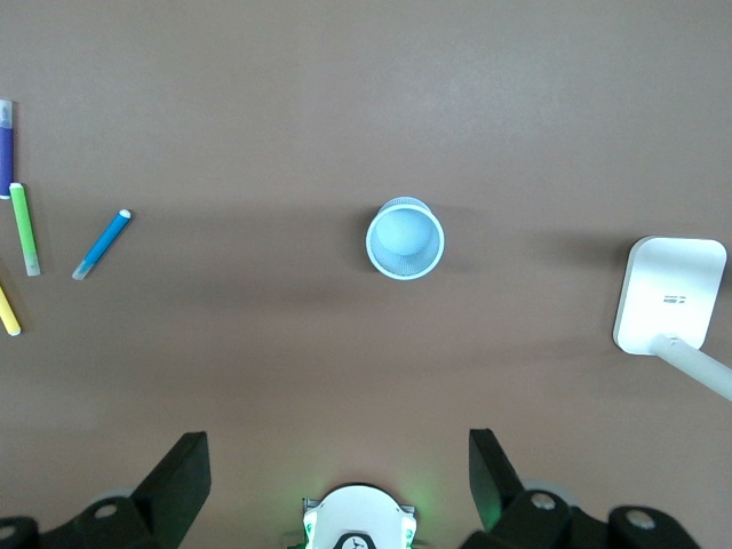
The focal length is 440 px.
How far into the scene is the surface at (79, 337), counting from the camera? Tell me briefly.
The estimated depth of the surface at (79, 337) from the camera is 68 cm.
Give me the range from the camera to the surface at (527, 297). Tell me briefly.
In camera coordinates, the surface at (527, 297) has a depth of 63 cm.
Need depth of the surface at (506, 227) from the camera. Tell me briefly.
The camera sees the surface at (506, 227) at a depth of 60 cm.
Give me the range from the camera to the surface at (209, 439). Tell me briefly.
From the lens, the surface at (209, 439) is about 72 cm away.
